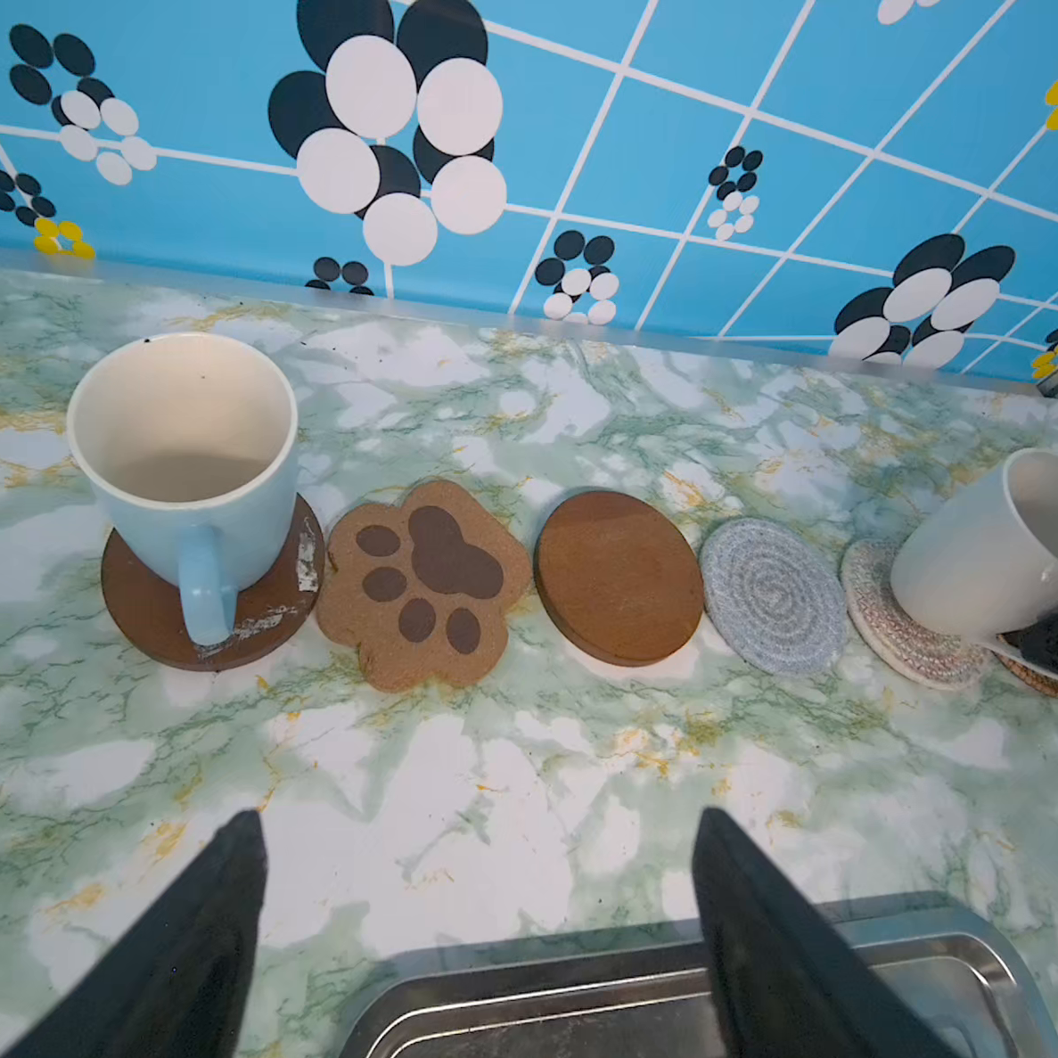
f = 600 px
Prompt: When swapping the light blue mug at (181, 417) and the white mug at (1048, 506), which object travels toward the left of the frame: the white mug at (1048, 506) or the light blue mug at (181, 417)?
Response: The white mug.

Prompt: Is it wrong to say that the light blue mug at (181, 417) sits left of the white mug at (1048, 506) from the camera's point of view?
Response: No.

